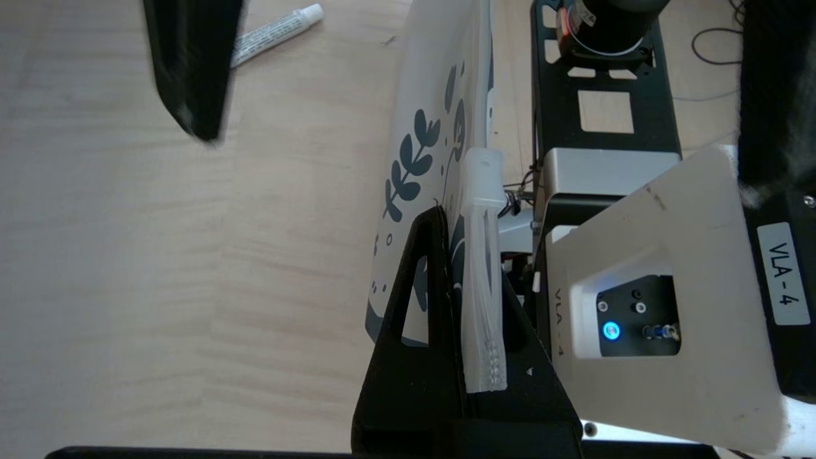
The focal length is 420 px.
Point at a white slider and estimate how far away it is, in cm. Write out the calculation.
Pixel: (482, 182)
Edges: (483, 148), (483, 391)
Size in the image = 391 − 148 = 243 px
True size ≈ 4.7 cm
Depth = focal length × true size ÷ size in the image = 420 × 4.7 ÷ 243 = 8.1 cm
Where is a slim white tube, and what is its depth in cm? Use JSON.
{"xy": [273, 35], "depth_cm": 26.6}
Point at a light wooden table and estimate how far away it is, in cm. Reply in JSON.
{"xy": [127, 254], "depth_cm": 22.5}
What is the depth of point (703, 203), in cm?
20.2
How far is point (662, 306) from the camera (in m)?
0.415
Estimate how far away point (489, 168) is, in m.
0.085
